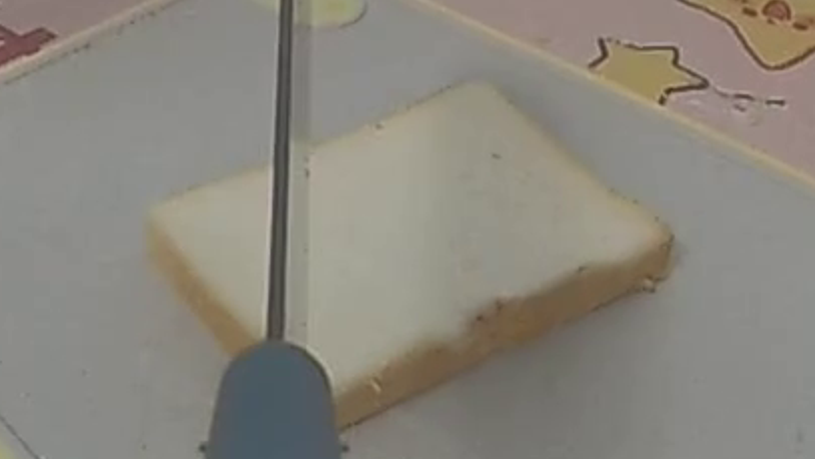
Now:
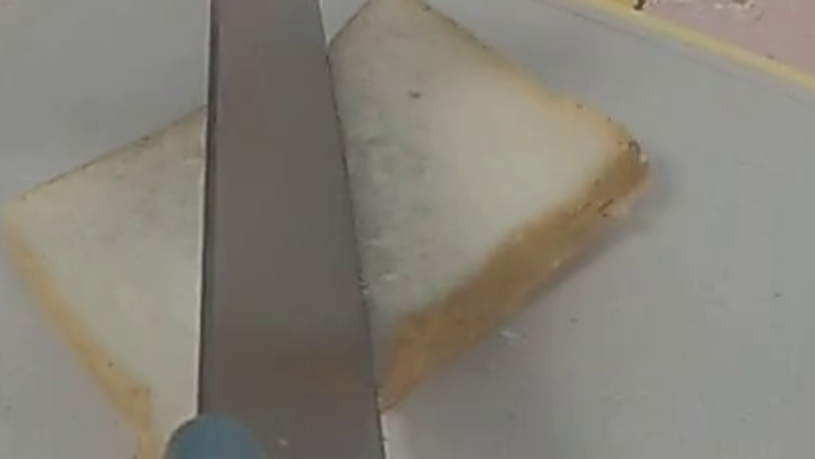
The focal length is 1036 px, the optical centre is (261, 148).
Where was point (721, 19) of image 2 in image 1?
[725, 119]
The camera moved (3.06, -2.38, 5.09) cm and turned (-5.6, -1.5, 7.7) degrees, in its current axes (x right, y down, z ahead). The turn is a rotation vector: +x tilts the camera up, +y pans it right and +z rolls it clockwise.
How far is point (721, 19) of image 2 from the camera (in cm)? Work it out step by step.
Match in image 1: (725, 119)
Lens distortion: too large to triangulate
Depth by eye ≈ 22.2 cm
